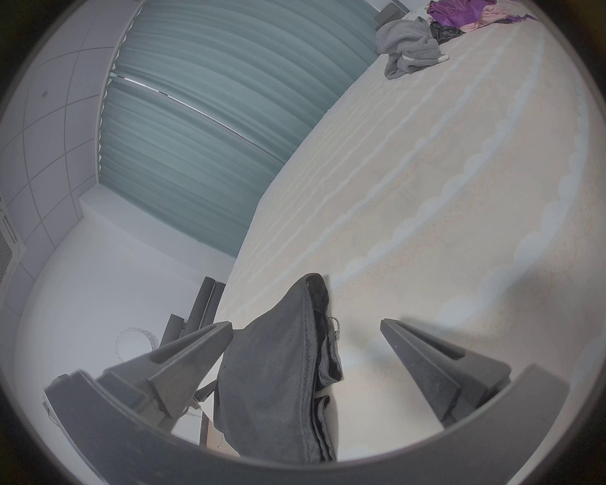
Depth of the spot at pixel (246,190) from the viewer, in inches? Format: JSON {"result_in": 66.8}
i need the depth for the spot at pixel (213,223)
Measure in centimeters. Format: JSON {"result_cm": 200.8}
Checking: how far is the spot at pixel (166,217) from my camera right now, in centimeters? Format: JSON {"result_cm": 189.7}
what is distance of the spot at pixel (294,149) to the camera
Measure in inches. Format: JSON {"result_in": 55.5}
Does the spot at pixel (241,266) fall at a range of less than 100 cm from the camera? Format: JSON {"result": true}
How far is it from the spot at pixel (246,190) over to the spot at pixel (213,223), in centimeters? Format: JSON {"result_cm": 72.0}
